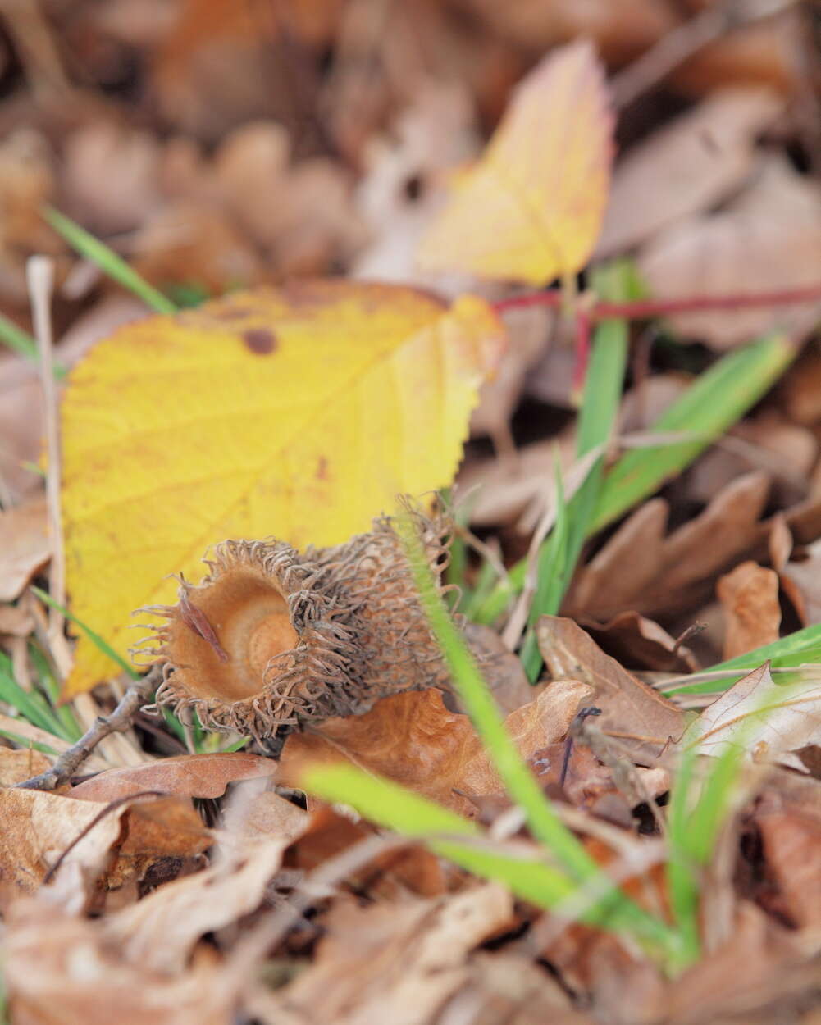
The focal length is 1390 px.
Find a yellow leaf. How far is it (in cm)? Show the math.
Position in the image: (257, 431)
Edges: (66, 530), (490, 312)
Size in the image = sqrt((490 - 66)^2 + (530 - 312)^2) = 477 px
Actual size ≈ 7.8 cm
Depth = focal length * actual size / size in the image = 1390 * 7.8 / 477 = 22.7 cm
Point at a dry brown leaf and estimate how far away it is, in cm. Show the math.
Position in the image: (430, 741)
Edges: (282, 757), (567, 726)
Size in the image = sqrt((567 - 282)^2 + (757 - 726)^2) = 287 px
Actual size ≈ 4.0 cm
Depth = focal length * actual size / size in the image = 1390 * 4.0 / 287 = 19.4 cm
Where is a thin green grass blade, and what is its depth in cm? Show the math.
Position in the image: (512, 758)
Edges: (398, 524), (635, 933)
Size in the image = sqrt((635 - 398)^2 + (933 - 524)^2) = 473 px
Actual size ≈ 5.2 cm
Depth = focal length * actual size / size in the image = 1390 * 5.2 / 473 = 15.3 cm
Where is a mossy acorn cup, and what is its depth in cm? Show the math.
Position in the image: (298, 634)
Edges: (165, 671), (439, 581)
Size in the image = sqrt((439 - 165)^2 + (671 - 581)^2) = 288 px
Actual size ≈ 4.0 cm
Depth = focal length * actual size / size in the image = 1390 * 4.0 / 288 = 19.3 cm
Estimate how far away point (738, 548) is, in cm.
23.3
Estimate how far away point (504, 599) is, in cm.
22.3
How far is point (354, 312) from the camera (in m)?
0.242
